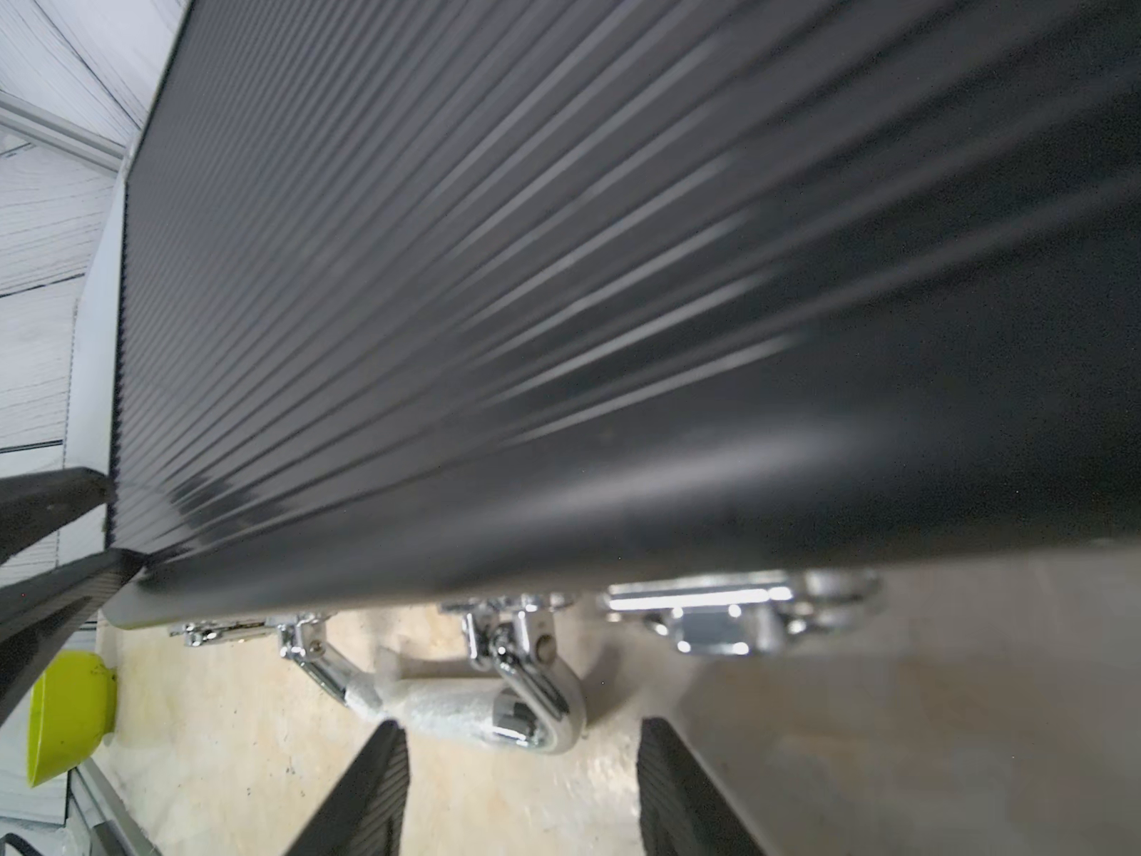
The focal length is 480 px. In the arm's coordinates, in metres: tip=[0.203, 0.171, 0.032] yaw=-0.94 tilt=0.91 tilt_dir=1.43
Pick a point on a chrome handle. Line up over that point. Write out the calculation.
Chrome handle: at (475, 702)
Where the gripper would land: (569, 710)
Gap right in the picture ~ -0.030 m
Gap up in the picture ~ -0.005 m
Picture right, in the arm's axes = (cos(yaw), sin(yaw)) = (cos(-0.94), sin(-0.94)) = (0.590, -0.808)
Picture up, in the arm's axes = (-sin(yaw), cos(yaw)) = (0.808, 0.590)
Move = gap right * picture right + gap up * picture up = -0.030 * (0.590, -0.808) + (-0.005) * (0.808, 0.590) = (-0.022, 0.021) m
New position = tip + move = (0.203, 0.171) + (-0.022, 0.021) = (0.181, 0.192) m
Length of the move = sqrt((-0.022)**2 + 0.021**2) = 0.030 m
Lined up before moving (within 0.02 m)? 0.030 >= 0.02, so no
